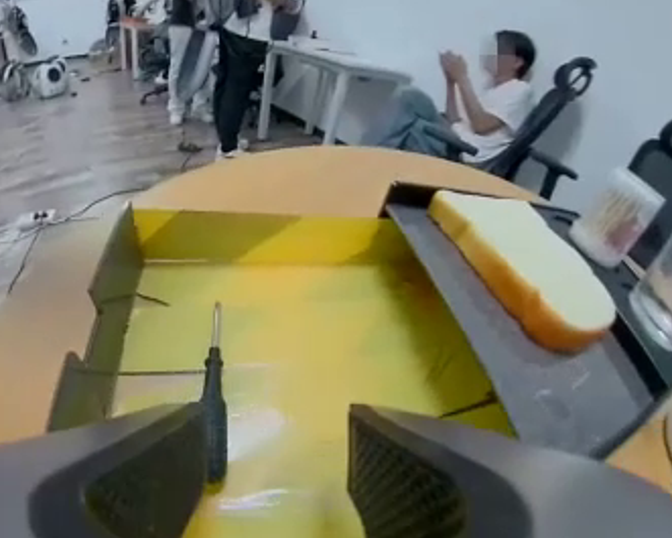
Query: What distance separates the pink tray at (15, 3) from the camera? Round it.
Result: I can't answer that: there isn't a pink tray in the photo.
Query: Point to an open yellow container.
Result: (238, 238)
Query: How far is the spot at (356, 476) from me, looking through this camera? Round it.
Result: 11 cm.
